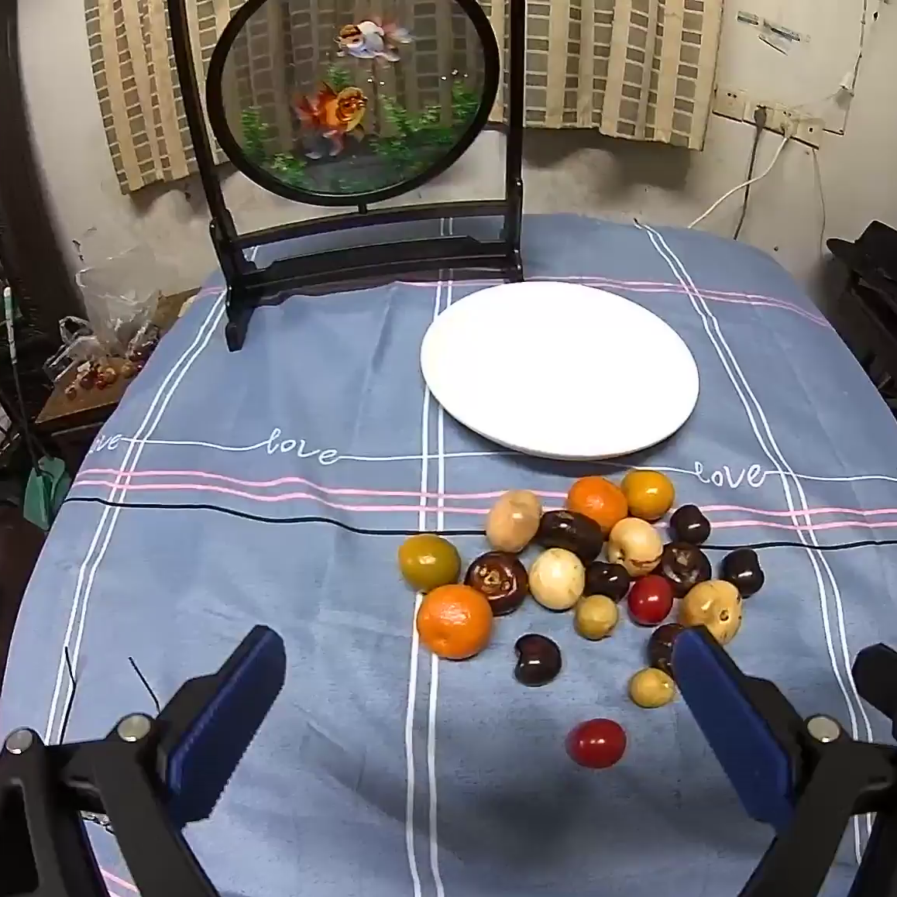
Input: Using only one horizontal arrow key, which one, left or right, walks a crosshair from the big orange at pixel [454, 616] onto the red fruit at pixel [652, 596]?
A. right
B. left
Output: A.
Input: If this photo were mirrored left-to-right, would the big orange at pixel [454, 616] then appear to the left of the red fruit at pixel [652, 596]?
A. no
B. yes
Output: A.
